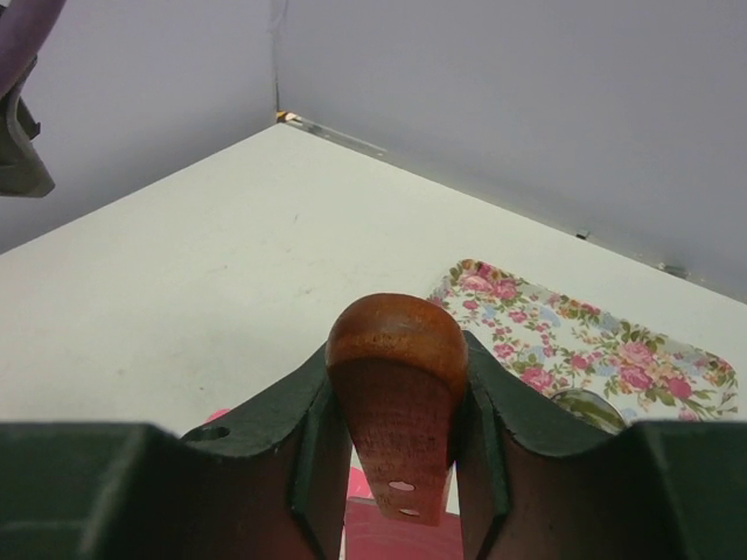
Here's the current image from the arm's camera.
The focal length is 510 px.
which way does the flowered tray at [563, 344] need to move to get to the wooden handle? left or right? Return JSON.
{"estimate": "left"}
Which way does the wooden handle need to move relative to the camera to reach the flowered tray at [563, 344], farther or closer? Return JSON.
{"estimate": "farther"}
